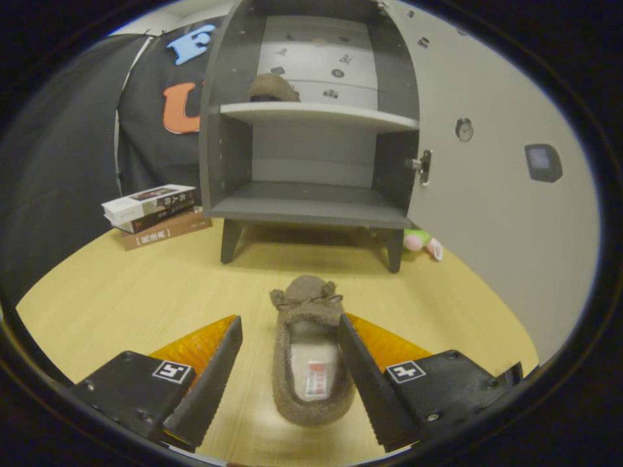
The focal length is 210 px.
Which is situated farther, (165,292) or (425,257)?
(425,257)

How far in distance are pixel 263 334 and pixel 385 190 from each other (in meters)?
0.400

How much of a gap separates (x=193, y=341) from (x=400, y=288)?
31.1cm

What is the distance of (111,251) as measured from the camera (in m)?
0.314

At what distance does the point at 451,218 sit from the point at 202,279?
356 millimetres

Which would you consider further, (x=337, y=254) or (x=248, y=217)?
(x=337, y=254)

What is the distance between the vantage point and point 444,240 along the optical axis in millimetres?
226

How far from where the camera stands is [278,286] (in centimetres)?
29.8

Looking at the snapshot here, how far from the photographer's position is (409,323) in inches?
9.66

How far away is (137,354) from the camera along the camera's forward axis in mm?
55

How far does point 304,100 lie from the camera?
462mm

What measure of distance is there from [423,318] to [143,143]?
1113mm

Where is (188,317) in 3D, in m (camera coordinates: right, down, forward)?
(-0.152, 0.121, 0.215)

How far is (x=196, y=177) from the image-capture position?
706mm

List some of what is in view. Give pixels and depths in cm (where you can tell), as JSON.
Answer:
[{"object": "shoe", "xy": [310, 350]}, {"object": "small plush toy", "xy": [422, 242]}, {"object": "cabinet", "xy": [313, 207], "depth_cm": 32.7}, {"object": "wooden table", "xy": [124, 305], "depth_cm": 20.1}]

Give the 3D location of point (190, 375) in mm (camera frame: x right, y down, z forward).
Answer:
(-46, 66, 56)

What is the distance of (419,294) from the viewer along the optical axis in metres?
0.302
